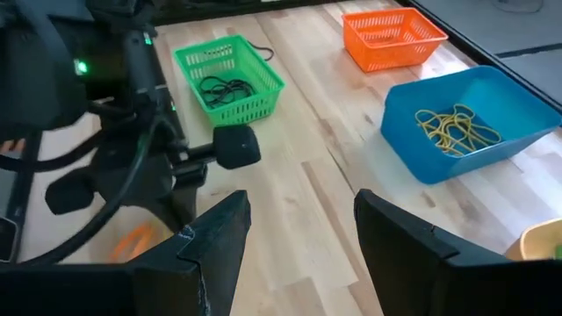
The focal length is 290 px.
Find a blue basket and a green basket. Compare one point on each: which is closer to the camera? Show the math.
Blue basket: at (507, 109), depth ≈ 39.9 cm
Green basket: at (225, 58), depth ≈ 46.9 cm
Depths: 39.9 < 46.9
Closer to the camera: blue basket
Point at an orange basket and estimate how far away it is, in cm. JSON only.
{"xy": [383, 38], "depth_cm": 56.2}
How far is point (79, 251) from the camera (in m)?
0.292
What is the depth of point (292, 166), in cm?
37.0
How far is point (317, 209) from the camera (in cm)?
33.3
